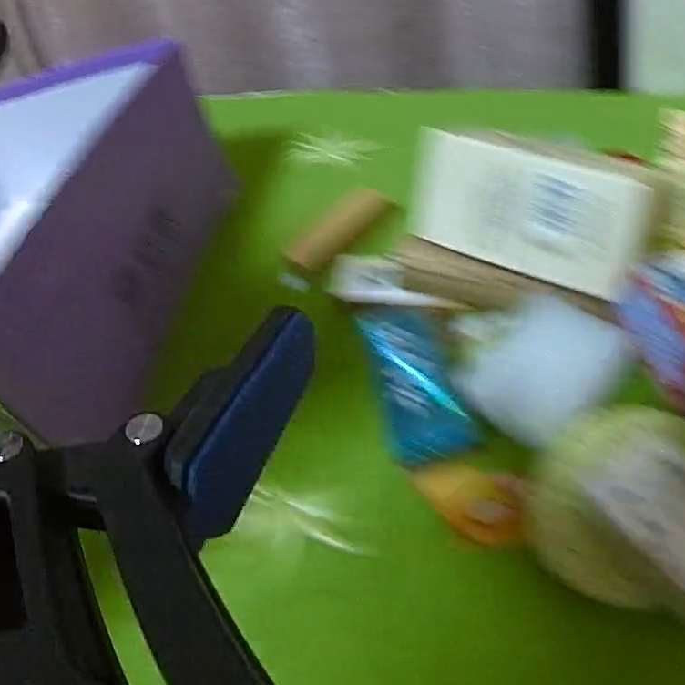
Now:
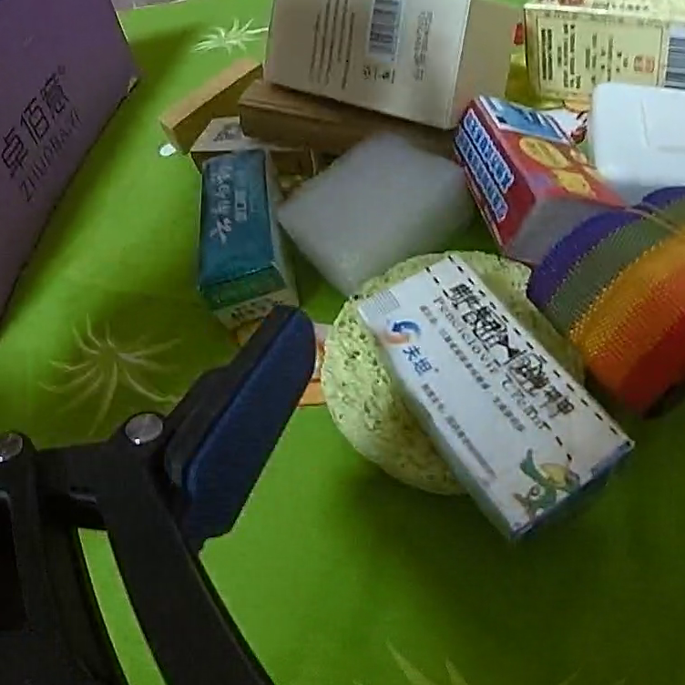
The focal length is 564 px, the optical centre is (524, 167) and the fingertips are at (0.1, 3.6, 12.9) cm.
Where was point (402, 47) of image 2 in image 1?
[569, 226]
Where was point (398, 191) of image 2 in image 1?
[575, 358]
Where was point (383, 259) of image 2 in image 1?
[566, 418]
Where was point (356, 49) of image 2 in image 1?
[524, 224]
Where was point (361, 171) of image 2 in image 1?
[537, 339]
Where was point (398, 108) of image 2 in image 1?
[566, 279]
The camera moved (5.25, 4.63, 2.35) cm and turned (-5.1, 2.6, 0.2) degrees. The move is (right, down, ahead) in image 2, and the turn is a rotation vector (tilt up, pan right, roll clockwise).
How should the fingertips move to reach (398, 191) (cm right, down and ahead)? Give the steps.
In image 1: (575, 358)
Lens distortion: small
Without the rotation = (575, 358) rotated by (5.1, -2.6, -0.2) degrees = (549, 303)
Disparity in x = 549 - 398 = 151 px
Pixels from centre = 549 - 524 = 25 px
Depth = (focal length × move right - pixels from centre × move ahead) / disparity = (564 × 5.25 - 25 × 2.35) / 151 = (2961 - 58.75) / 151 = 2902.25 / 151 = 19.2 cm
Right of the camera = (x - centre x) × depth / focal length = (398 - 524) × 19.2 / 564 = -4.3 cm
Down from the camera = (y - centre y) × depth / focal length = (191 - 167) × 19.2 / 564 = 0.8 cm
Offset = (right, down, depth) - fingertips = (-4.3, 0.8, 19.2) - (0.1, 3.6, 12.9) = (-4.4, -2.8, 6.3) cm
Would the fingertips close on that exact spot? no
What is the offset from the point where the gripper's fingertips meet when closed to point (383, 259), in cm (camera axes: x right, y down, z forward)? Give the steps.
In image 1: (566, 418)
Lens distortion: large, but it has little effect on this depth
Without the rotation = (566, 418) rotated by (5.1, -2.6, -0.2) degrees = (540, 359)
Disparity in x = 540 - 383 = 157 px
Pixels from centre = 540 - 524 = 16 px
Depth = (focal length × move right - pixels from centre × move ahead) / disparity = (564 × 5.25 - 16 × 2.35) / 157 = (2961 - 37.6) / 157 = 2923.4 / 157 = 18.6 cm
Right of the camera ≈ -4.8 cm
Down from the camera ≈ 3.1 cm
Offset = (right, down, depth) - fingertips = (-4.8, 3.1, 18.6) - (0.1, 3.6, 12.9) = (-4.9, -0.5, 5.7) cm
Would the fingertips close on that exact spot? no
